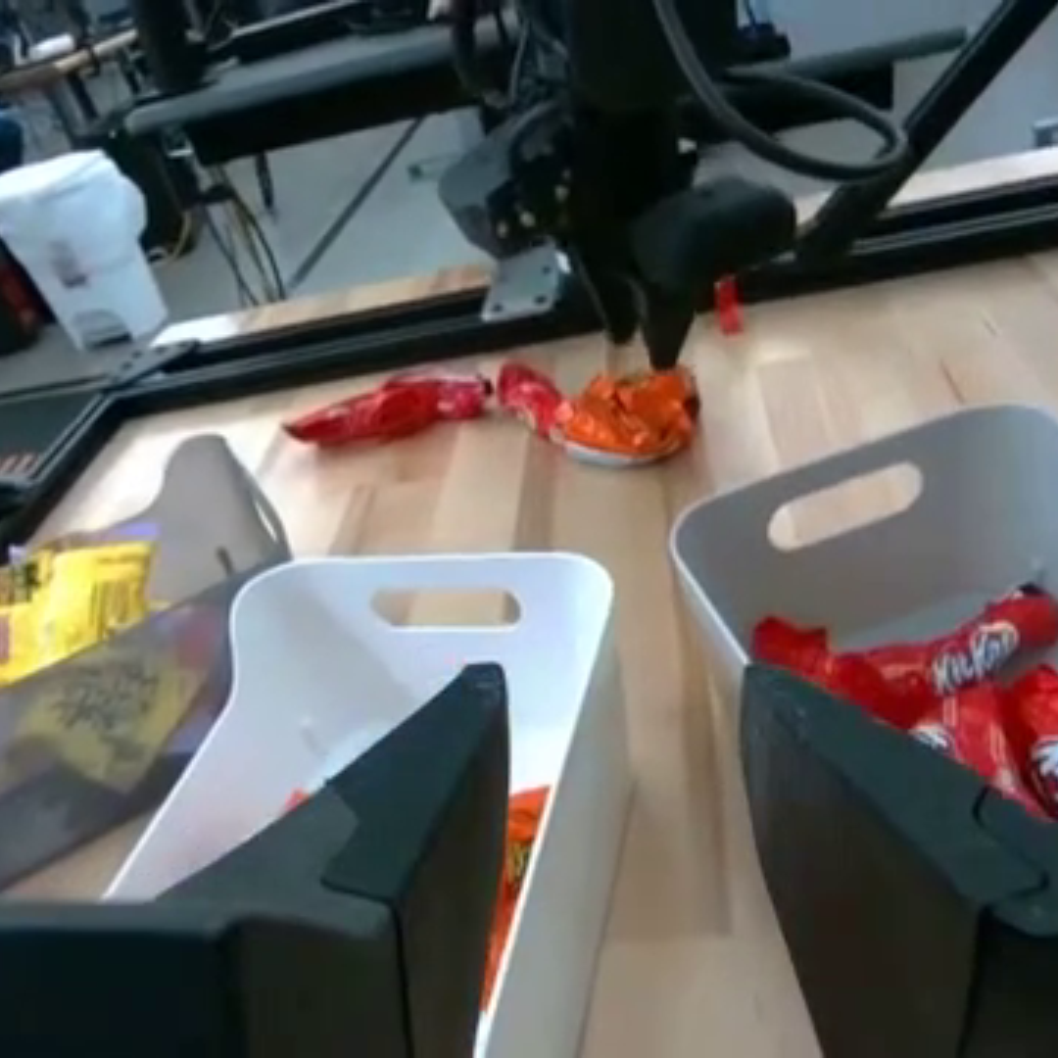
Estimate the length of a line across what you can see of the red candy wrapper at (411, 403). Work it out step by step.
True span ≈ 12.1 cm
Edge pixels: (292, 437), (487, 382)
Span in the image = √((487 - 292)² + (437 - 382)²) = 203 px
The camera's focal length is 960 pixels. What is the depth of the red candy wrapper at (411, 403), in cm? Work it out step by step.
Distance = focal length · true span / span in the image = 960 · 12.1 / 203 = 57.2 cm
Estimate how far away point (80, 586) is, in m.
0.407
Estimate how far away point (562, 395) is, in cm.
52.8
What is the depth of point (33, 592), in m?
0.414
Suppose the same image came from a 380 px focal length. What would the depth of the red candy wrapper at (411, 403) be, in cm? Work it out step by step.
Distance = focal length · true span / span in the image = 380 · 12.1 / 203 = 22.7 cm
